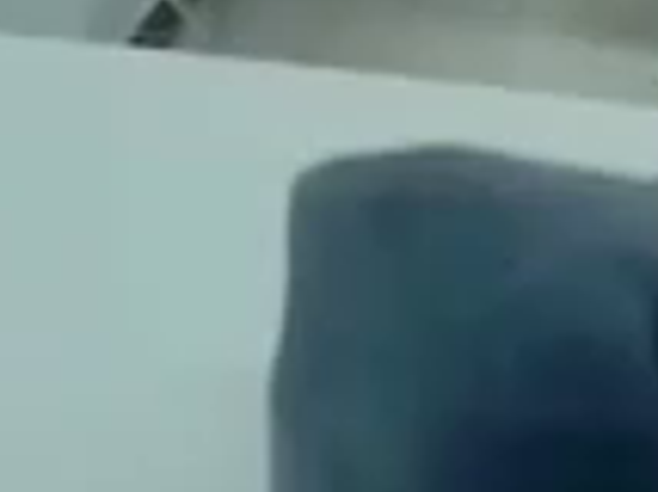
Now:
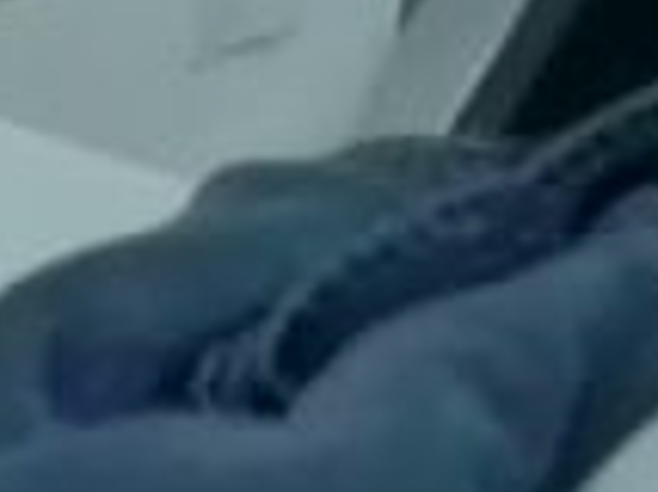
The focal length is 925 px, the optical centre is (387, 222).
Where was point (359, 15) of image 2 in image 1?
out of view
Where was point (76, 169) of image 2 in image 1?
out of view
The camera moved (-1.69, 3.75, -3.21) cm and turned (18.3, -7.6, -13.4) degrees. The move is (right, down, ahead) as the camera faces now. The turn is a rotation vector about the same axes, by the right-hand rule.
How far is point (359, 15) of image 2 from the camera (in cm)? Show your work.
Match in image 1: out of view, so can't triangulate
Depth by eye ≈ 173.4 cm
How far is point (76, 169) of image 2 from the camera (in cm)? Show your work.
Match in image 1: out of view, so can't triangulate
Depth by eye ≈ 48.8 cm
